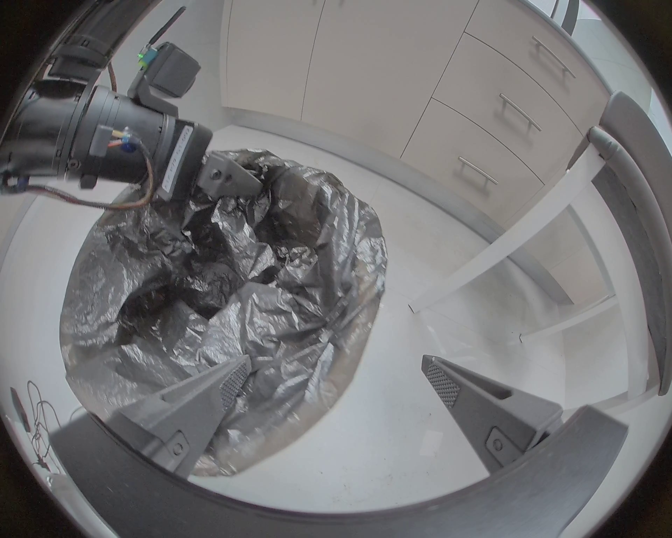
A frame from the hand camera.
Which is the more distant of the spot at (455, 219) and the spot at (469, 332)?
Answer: the spot at (455, 219)
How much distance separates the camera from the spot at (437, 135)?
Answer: 41.2 cm
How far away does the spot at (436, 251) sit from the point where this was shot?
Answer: 51.4 cm
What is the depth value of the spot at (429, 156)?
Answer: 47.3 cm
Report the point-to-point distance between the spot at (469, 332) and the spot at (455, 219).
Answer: 46.4 cm
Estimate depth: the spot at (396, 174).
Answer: 62.8 cm
